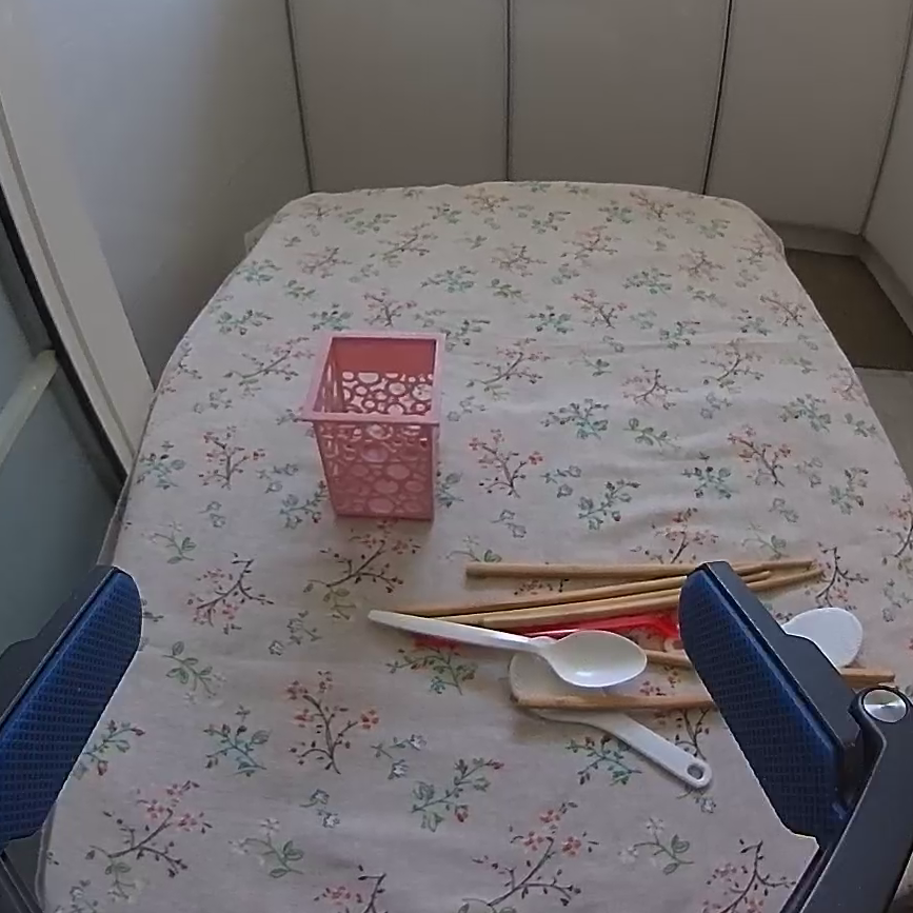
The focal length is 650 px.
The width across the pink perforated basket works out to 7.3cm.
From one end to the other, the pink perforated basket is roughly 11.9cm.
For the white spoon at (587, 657) versus the wooden chopstick at (475, 567), the deeper object is the wooden chopstick.
The distance between the lens and the pink perforated basket is 38.3cm.
